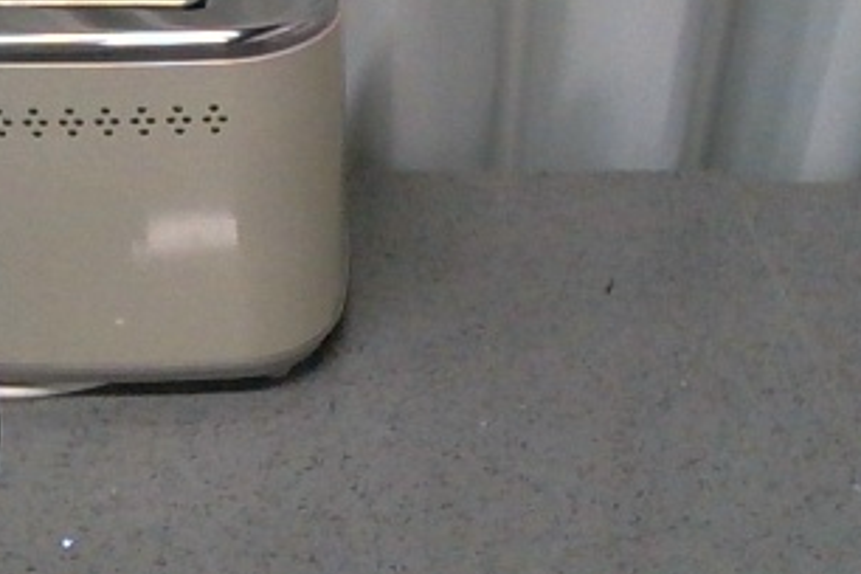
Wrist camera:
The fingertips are 28.3 centimetres off the table.
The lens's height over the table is 35.3 centimetres.
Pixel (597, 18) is 8.8 centimetres above the table.
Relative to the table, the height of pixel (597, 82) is 4.8 centimetres.
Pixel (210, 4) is 18.3 centimetres above the table.
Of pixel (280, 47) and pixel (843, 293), pixel (280, 47) is higher.
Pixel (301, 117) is 14.1 centimetres above the table.
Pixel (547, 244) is 0.0 centimetres above the table.
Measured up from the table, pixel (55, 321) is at 5.1 centimetres.
